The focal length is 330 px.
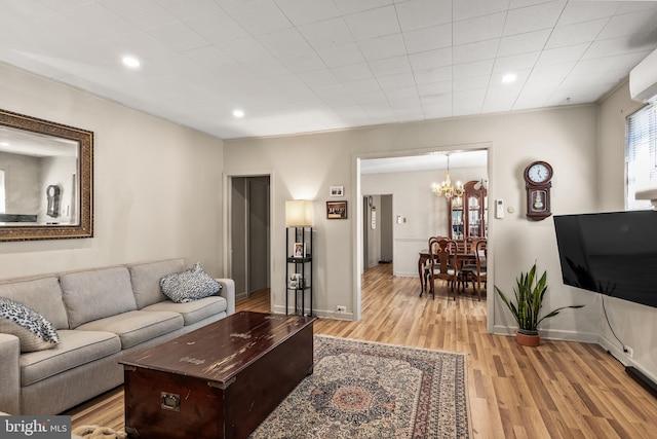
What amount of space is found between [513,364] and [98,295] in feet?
12.6

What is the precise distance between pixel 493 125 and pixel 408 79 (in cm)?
152

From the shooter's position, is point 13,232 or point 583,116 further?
point 583,116

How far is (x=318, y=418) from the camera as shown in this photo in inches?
86.1

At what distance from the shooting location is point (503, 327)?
12.7ft

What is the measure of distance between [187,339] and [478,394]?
86.6 inches

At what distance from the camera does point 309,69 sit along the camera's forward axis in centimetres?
280

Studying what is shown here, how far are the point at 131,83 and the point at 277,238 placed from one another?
8.44 feet

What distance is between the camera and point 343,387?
261 cm

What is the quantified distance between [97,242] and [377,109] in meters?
3.26

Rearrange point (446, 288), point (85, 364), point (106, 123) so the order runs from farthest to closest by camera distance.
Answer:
point (446, 288) > point (106, 123) > point (85, 364)

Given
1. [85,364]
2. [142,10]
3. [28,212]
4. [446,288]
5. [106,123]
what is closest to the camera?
[142,10]

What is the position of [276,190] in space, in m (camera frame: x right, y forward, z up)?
(-0.75, 4.86, 0.42)

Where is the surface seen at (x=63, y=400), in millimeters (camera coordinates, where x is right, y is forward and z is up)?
(-1761, 2221, -1199)

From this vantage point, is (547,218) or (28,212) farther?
(547,218)

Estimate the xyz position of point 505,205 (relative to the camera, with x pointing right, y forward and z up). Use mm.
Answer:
(2032, 3840, 165)

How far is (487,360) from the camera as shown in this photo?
10.4 ft

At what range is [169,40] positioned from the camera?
2338mm

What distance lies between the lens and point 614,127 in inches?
127

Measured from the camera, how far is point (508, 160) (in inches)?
151

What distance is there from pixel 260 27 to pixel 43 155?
2280 millimetres

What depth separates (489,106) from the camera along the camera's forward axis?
367 centimetres

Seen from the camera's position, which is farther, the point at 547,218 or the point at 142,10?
the point at 547,218
